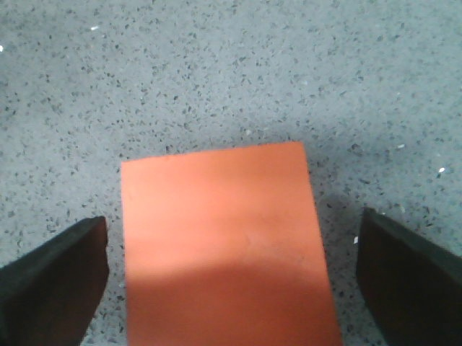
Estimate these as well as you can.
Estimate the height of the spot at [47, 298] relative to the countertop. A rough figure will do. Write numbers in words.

ninety-one millimetres

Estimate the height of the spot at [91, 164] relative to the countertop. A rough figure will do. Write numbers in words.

zero millimetres

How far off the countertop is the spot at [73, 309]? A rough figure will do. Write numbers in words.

eighty millimetres

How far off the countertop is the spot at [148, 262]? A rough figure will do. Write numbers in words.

sixty millimetres

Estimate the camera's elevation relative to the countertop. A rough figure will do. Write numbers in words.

one hundred sixty-eight millimetres

